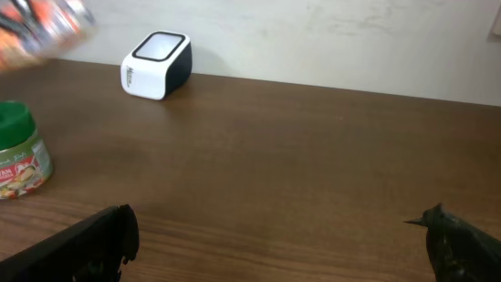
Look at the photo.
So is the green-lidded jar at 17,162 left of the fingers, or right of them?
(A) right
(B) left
B
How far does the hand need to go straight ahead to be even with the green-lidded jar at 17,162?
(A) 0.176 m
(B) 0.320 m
A
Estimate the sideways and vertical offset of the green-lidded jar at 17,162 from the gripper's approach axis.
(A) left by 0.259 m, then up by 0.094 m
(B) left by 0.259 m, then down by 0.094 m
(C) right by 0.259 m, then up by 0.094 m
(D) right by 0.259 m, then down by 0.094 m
B
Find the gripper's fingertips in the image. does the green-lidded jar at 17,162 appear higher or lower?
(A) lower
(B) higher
B
